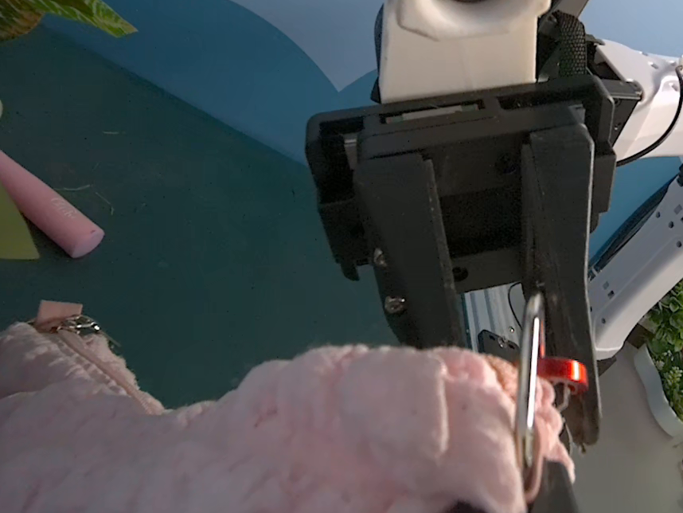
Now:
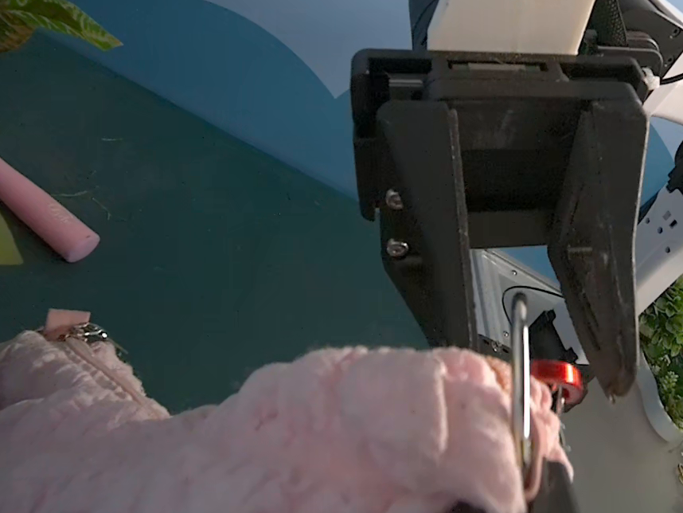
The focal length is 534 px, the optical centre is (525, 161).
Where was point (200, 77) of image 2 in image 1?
[202, 70]
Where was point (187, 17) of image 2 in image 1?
[189, 8]
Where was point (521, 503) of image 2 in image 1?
on the gripper
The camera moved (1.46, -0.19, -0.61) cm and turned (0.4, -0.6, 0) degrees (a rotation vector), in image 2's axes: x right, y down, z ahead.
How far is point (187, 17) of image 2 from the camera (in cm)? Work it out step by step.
Match in image 1: (189, 8)
Lens distortion: small, but non-square pixels can throw off triangulation
Depth ≈ 57.1 cm
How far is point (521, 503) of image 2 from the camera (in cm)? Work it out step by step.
Match in image 1: it moves with the camera, so can't triangulate
Depth ≈ 8.0 cm
